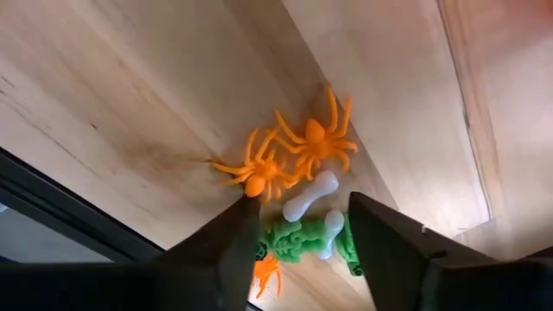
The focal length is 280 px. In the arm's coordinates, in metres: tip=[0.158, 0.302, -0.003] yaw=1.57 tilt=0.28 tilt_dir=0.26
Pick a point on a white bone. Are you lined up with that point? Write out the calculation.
White bone: at (323, 186)
Spot straight below the gripper: (308, 203)
Offset right in the image ≈ 0.005 m
Offset up in the image ≈ 0.008 m
Image right, in the arm's axes = (cos(yaw), sin(yaw)) = (cos(1.57), sin(1.57)) = (0.001, 1.000)
Image up, in the arm's axes = (-sin(yaw), cos(yaw)) = (-1.000, 0.001)
Move = offset right × image right + offset up × image up = 0.005 × (0.001, 1.000) + 0.008 × (-1.000, 0.001) = (-0.008, 0.005) m
New position = tip + move = (0.158, 0.302) + (-0.008, 0.005) = (0.150, 0.307) m
Length of the move = √((-0.008)² + 0.005²) = 0.009 m
Lined up (within 0.02 m)? 0.009 < 0.02, so yes
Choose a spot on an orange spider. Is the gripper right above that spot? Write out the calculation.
Orange spider: at (321, 145)
Spot straight below the gripper: (308, 203)
Offset right in the image ≈ 0.003 m
Offset up in the image ≈ 0.025 m
Image right, in the arm's axes = (cos(yaw), sin(yaw)) = (cos(1.57), sin(1.57)) = (0.001, 1.000)
Image up, in the arm's axes = (-sin(yaw), cos(yaw)) = (-1.000, 0.001)
Move = offset right × image right + offset up × image up = 0.003 × (0.001, 1.000) + 0.025 × (-1.000, 0.001) = (-0.025, 0.003) m
New position = tip + move = (0.158, 0.302) + (-0.025, 0.003) = (0.133, 0.305) m
Length of the move = √((-0.025)² + 0.003²) = 0.025 m
Lined up (within 0.02 m)? 0.025 ≥ 0.02, so no
